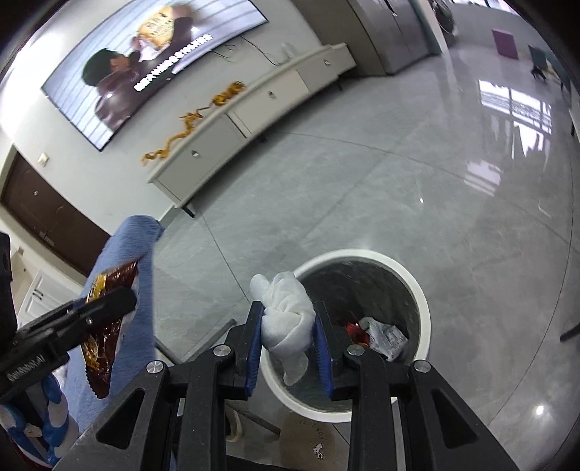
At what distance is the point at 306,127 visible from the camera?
51.53 inches

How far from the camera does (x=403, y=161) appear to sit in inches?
28.77

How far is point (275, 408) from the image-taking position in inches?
19.53

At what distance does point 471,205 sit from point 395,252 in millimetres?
308

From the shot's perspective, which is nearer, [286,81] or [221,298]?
[221,298]

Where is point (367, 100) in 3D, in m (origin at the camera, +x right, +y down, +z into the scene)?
(0.534, -0.997, 1.151)

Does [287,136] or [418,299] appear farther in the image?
[287,136]

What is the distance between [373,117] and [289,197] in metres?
0.69

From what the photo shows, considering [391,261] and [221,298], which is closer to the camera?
[391,261]

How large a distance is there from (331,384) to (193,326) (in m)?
0.90

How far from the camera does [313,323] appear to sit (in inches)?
4.22

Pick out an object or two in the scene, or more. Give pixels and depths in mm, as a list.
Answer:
- knotted white tissue (286, 319): 102 mm
- white-rimmed bin (362, 326): 412 mm

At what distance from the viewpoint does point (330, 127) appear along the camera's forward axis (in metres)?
1.15

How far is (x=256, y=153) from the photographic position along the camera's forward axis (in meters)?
1.44

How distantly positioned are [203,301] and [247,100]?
4.020 ft

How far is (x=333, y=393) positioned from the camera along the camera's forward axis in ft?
0.23

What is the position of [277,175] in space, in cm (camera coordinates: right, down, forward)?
(-4.8, -40.4, 112.8)

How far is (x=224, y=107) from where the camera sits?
3.826ft
